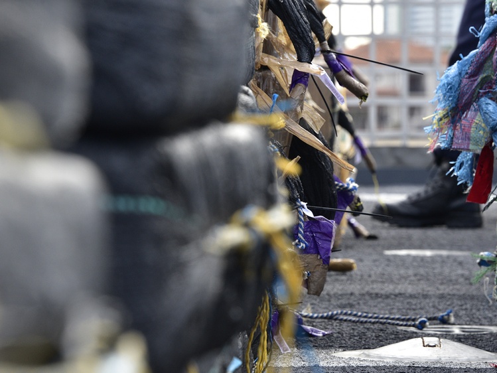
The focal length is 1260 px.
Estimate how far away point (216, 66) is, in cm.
126.7
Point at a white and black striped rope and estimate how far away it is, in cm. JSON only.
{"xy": [380, 318], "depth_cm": 237.7}
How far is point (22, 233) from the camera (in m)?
1.15
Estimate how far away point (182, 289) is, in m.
1.24
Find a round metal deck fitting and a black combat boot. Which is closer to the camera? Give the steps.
Round metal deck fitting: pixel (456, 330), depth ≈ 233.0 cm
Black combat boot: pixel (434, 205), depth ≈ 393.5 cm
Comparison: 233.0 < 393.5
Answer: round metal deck fitting
